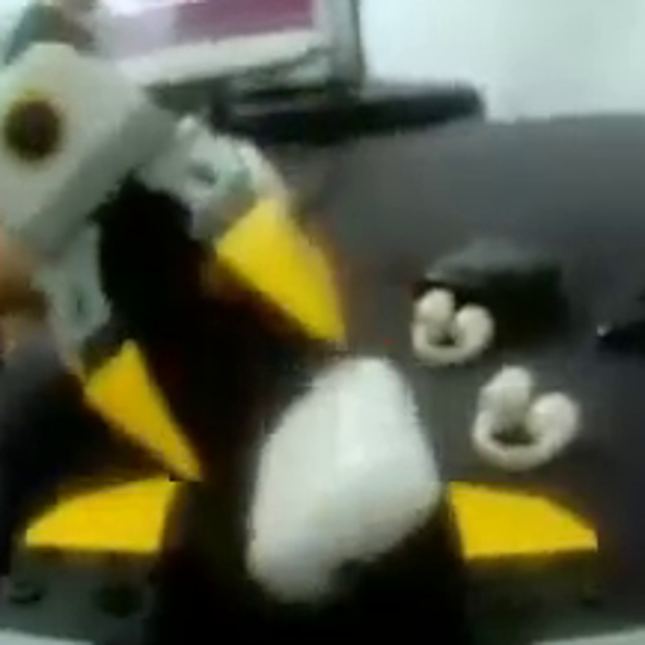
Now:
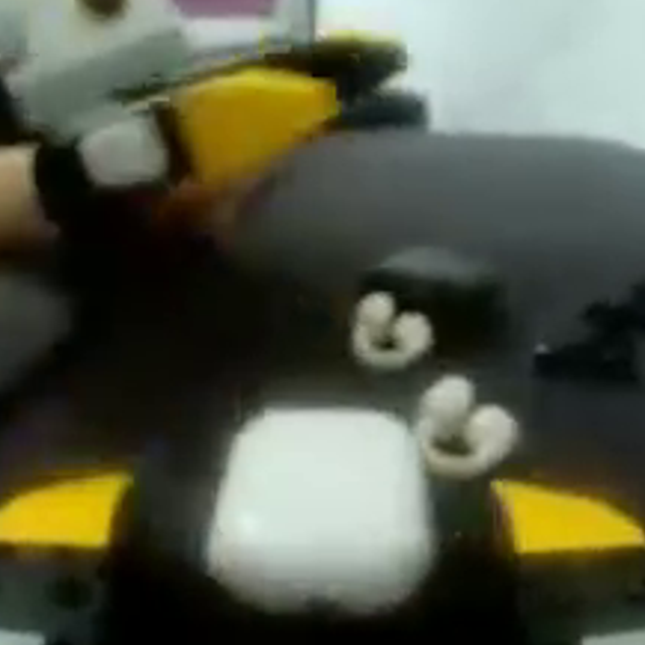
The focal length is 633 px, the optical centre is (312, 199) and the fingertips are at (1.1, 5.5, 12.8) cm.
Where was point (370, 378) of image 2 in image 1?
[427, 376]
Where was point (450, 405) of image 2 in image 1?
[510, 396]
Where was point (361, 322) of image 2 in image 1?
[419, 321]
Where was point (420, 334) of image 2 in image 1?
[480, 327]
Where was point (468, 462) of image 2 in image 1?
[530, 452]
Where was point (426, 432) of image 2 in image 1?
[485, 425]
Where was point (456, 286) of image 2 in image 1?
[514, 276]
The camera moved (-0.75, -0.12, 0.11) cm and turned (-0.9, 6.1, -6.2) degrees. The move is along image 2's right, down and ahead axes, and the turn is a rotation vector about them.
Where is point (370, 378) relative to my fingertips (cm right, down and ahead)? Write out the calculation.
Same point in image 1: (427, 376)
Lens distortion: too large to triangulate
Depth ≈ 20.0 cm
Right of the camera ≈ 1.9 cm
Down from the camera ≈ 5.9 cm
Offset = (right, down, depth) - fingertips = (1.9, 5.9, 20.0) - (1.1, 5.5, 12.8) = (0.8, 0.4, 7.2) cm
Would closing now pinch that exact spot? no
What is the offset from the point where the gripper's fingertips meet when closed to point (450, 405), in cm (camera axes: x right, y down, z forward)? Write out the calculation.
Same point in image 1: (510, 396)
Lens distortion: too large to triangulate
Depth ≈ 15.8 cm
Right of the camera ≈ 3.7 cm
Down from the camera ≈ 5.5 cm
Offset = (right, down, depth) - fingertips = (3.7, 5.5, 15.8) - (1.1, 5.5, 12.8) = (2.6, 0.0, 3.0) cm
Would closing now pinch that exact spot? no
